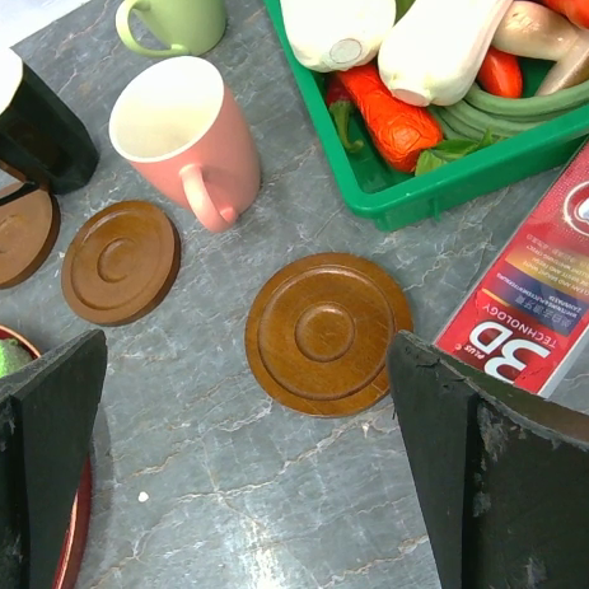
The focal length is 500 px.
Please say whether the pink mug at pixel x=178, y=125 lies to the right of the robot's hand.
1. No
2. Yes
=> 1.
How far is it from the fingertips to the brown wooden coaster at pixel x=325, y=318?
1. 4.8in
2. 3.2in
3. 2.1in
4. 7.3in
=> 4.
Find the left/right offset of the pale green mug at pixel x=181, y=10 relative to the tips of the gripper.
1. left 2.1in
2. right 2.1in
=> 1.
